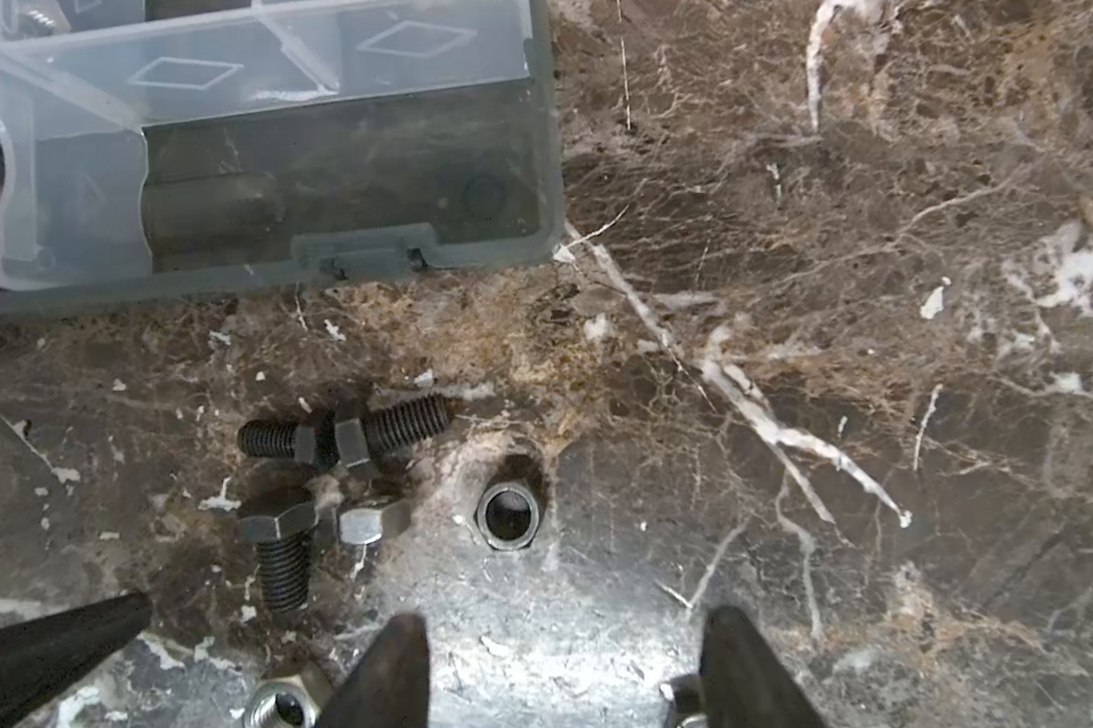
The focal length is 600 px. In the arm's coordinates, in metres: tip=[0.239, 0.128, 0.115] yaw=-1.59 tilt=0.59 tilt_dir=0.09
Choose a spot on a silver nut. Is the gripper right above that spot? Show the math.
Silver nut: pixel (286, 704)
Spot straight below the gripper: (590, 505)
Gap right in the image ≈ -0.100 m
Gap up in the image ≈ -0.061 m
Image right, in the arm's axes = (cos(yaw), sin(yaw)) = (cos(-1.59), sin(-1.59)) = (-0.019, -1.000)
Image up, in the arm's axes = (-sin(yaw), cos(yaw)) = (1.000, -0.019)
Move = gap right × image right + gap up × image up = -0.100 × (-0.019, -1.000) + (-0.061) × (1.000, -0.019) = (-0.059, 0.101) m
Goal = tip + move = (0.239, 0.128) + (-0.059, 0.101) = (0.180, 0.229) m
Length of the move = √((-0.059)² + 0.101²) = 0.117 m
Lined up (within 0.02 m)? 0.117 ≥ 0.02, so no
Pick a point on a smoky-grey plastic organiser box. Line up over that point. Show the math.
Smoky-grey plastic organiser box: pixel (298, 131)
Spot straight below the gripper: (590, 505)
Gap right in the image ≈ -0.106 m
Gap up in the image ≈ 0.122 m
Image right, in the arm's axes = (cos(yaw), sin(yaw)) = (cos(-1.59), sin(-1.59)) = (-0.019, -1.000)
Image up, in the arm's axes = (-sin(yaw), cos(yaw)) = (1.000, -0.019)
Move = gap right × image right + gap up × image up = -0.106 × (-0.019, -1.000) + 0.122 × (1.000, -0.019) = (0.124, 0.104) m
Goal = tip + move = (0.239, 0.128) + (0.124, 0.104) = (0.363, 0.232) m
Length of the move = √(0.124² + 0.104²) = 0.162 m
Already lined up (within 0.02 m)? 0.162 ≥ 0.02, so no
